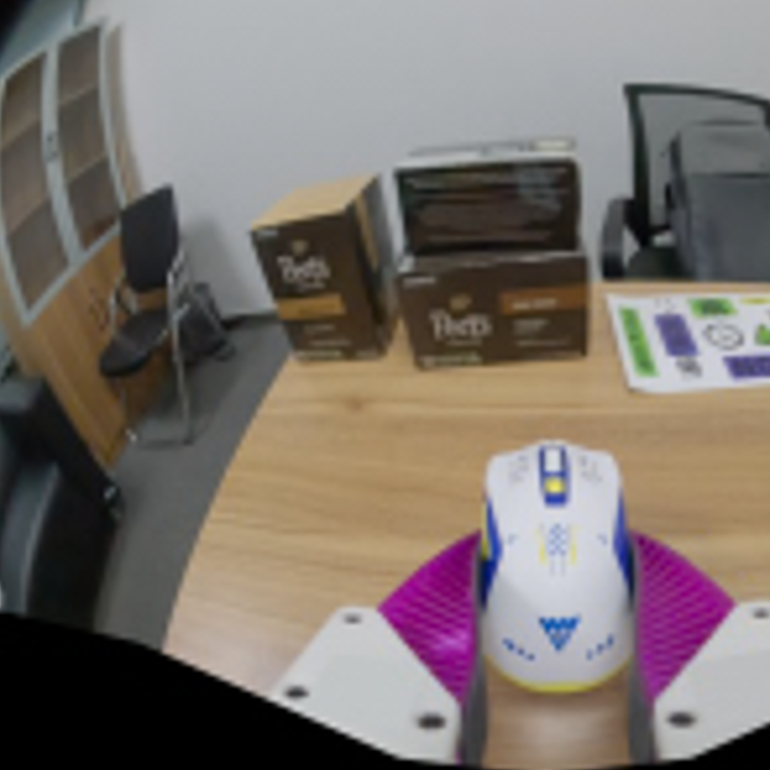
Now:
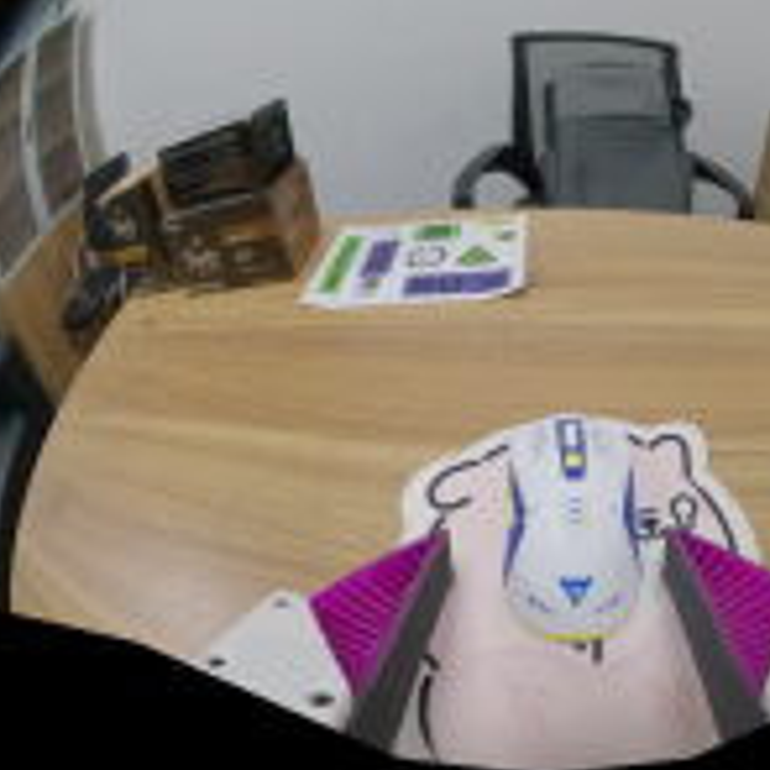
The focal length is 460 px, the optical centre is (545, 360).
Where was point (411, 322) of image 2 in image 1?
[760, 406]
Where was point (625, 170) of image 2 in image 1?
[750, 228]
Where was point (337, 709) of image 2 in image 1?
on the gripper
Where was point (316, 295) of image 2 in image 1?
[640, 378]
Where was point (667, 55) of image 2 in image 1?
[766, 110]
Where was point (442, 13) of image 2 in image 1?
[531, 55]
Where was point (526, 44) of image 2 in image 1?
[638, 95]
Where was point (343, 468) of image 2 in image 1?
out of view
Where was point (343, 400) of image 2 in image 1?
[752, 493]
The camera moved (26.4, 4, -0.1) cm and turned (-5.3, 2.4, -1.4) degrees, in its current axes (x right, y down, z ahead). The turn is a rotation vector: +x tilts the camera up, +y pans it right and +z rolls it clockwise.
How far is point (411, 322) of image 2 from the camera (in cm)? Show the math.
Match in image 1: (760, 406)
Lens distortion: too large to triangulate
Depth by eye ≈ 35.0 cm
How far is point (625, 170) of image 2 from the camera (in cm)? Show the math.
Match in image 1: (750, 228)
Lens distortion: too large to triangulate
Depth by eye ≈ 93.9 cm
